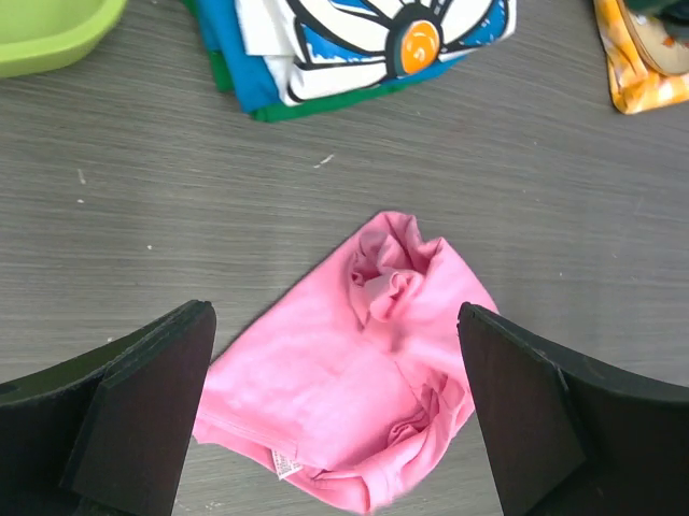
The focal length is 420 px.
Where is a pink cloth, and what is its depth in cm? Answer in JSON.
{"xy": [346, 381], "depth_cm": 37.5}
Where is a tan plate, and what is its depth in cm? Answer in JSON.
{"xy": [663, 54], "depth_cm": 51.1}
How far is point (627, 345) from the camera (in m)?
0.530
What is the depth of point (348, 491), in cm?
37.3
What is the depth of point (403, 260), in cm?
37.4
